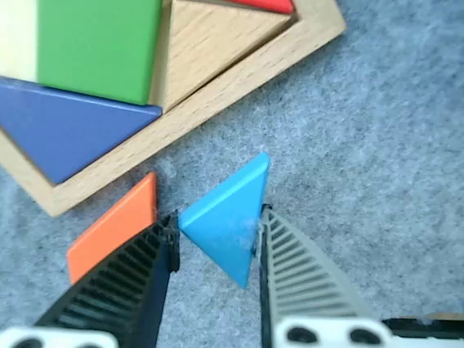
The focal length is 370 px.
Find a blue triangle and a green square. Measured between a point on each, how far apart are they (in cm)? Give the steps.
Blue triangle: pixel (64, 129), depth ≈ 12.4 cm
Green square: pixel (98, 21), depth ≈ 10.9 cm
Gap across the image ≈ 3.4 cm
Depth gap = 12.4 − 10.9 = 1.5 cm
Straight-line distance = √(gap across the image² + depth gap²) = √(3.4² + 1.5²) = 3.7 cm
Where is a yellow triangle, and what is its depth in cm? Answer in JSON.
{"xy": [212, 35], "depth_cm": 11.1}
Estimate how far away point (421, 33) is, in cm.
11.6
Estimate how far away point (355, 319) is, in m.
0.079
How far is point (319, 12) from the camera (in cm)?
10.7
